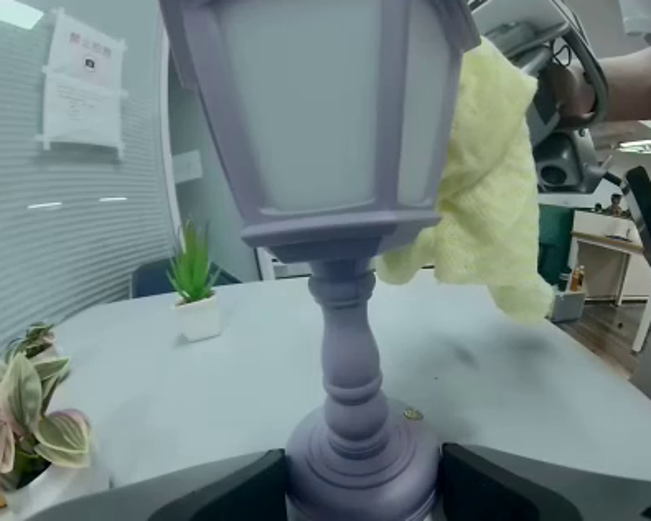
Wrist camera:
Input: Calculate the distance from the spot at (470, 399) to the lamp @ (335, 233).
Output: Approximately 15.2 cm
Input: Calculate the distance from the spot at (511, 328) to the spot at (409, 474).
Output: Approximately 21.0 cm
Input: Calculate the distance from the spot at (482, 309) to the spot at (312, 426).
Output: Approximately 26.4 cm
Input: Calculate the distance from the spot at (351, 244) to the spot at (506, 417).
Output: Approximately 14.8 cm
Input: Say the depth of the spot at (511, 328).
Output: Approximately 20.7 cm
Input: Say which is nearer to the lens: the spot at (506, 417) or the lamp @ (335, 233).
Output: The lamp @ (335, 233)
